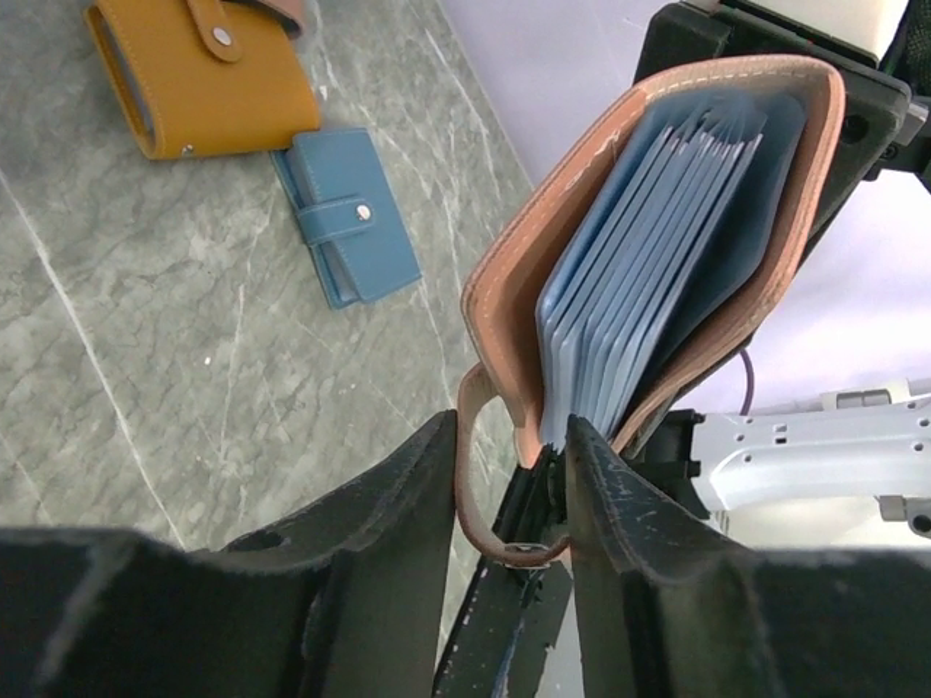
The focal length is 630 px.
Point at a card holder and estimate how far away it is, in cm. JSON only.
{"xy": [332, 175], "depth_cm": 37.2}
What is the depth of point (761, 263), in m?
0.109
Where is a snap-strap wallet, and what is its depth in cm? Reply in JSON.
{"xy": [211, 87], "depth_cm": 31.5}
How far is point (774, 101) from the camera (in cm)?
12.7
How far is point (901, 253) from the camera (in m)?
0.648
